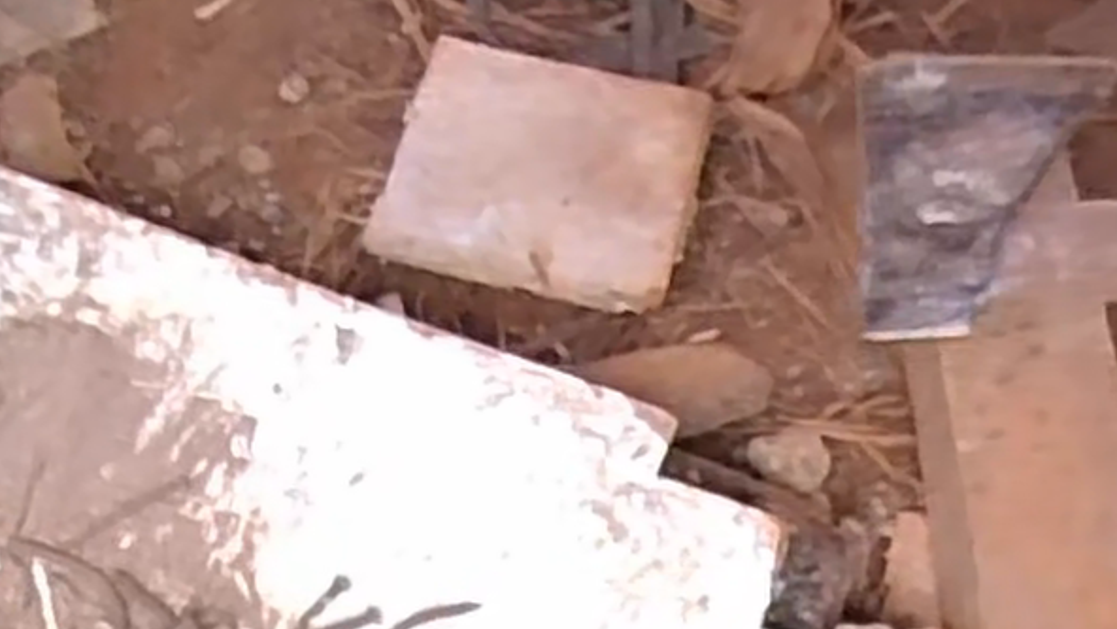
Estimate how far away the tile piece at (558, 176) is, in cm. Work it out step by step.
Edge pixels: (394, 149), (695, 216)
True size ≈ 11.1 cm
Apparent size = √((695 − 394)² + (216 − 149)²) = 308 px
Focal length ≈ 1370 px
Distance = focal length × true size ÷ apparent size = 1370 × 11.1 ÷ 308 = 49.4 cm
